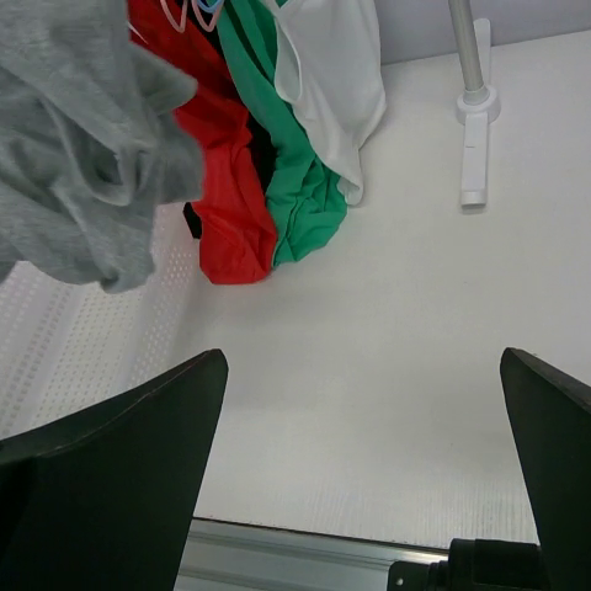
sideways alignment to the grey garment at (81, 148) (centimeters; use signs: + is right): -16.5
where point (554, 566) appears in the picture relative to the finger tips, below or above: below
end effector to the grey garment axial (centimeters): 16.4
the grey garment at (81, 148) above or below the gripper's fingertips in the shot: above
